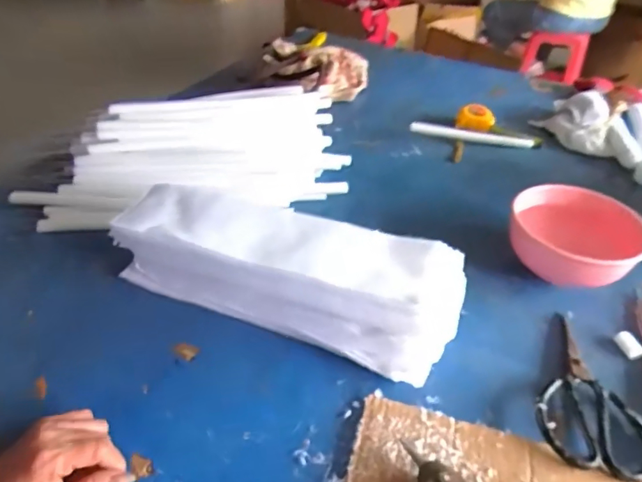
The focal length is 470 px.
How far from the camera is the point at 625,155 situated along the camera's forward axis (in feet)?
2.644

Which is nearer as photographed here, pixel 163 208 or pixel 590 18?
pixel 163 208

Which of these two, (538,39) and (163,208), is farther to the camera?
(538,39)

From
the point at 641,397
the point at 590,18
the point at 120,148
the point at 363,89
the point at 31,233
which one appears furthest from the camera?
the point at 590,18

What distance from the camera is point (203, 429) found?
41.4cm

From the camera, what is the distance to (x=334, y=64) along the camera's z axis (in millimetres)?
970

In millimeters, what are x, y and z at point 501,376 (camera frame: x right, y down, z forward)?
(184, 138, 480)

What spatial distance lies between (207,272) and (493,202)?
49.9cm

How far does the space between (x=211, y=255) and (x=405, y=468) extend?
264 mm

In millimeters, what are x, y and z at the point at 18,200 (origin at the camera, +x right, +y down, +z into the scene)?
(-425, -57, 645)

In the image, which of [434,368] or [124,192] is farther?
[124,192]

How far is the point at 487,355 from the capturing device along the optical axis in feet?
1.644

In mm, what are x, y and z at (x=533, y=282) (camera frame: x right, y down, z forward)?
(269, 52, 598)

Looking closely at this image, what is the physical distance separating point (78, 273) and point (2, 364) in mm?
136

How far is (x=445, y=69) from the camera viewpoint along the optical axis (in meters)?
1.158

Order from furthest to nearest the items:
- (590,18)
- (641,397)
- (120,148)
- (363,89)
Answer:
(590,18) → (363,89) → (120,148) → (641,397)

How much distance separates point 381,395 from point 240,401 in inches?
5.32

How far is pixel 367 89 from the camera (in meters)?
1.052

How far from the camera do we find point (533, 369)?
1.589 feet

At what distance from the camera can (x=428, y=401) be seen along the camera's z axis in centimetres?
45.4

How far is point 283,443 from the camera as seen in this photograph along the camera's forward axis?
1.345 ft

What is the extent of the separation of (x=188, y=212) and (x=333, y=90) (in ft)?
1.939

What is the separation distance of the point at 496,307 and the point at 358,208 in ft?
0.811
